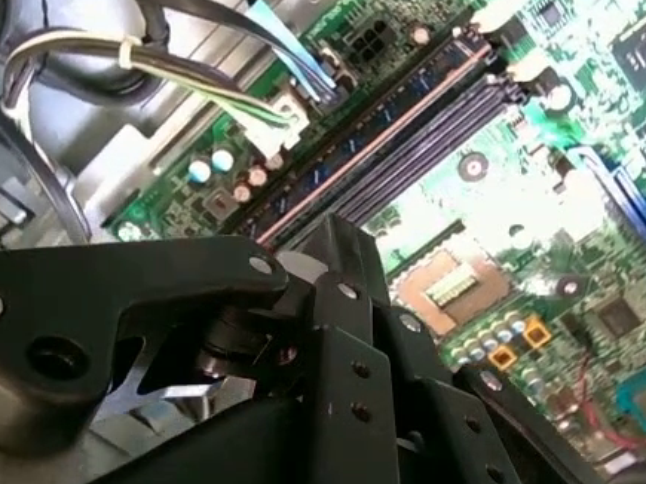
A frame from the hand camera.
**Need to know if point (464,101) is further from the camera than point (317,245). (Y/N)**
Y

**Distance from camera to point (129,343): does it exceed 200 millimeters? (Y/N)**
N

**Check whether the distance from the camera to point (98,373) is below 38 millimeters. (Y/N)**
N

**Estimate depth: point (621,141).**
about 227 millimeters

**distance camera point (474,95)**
about 211 millimeters

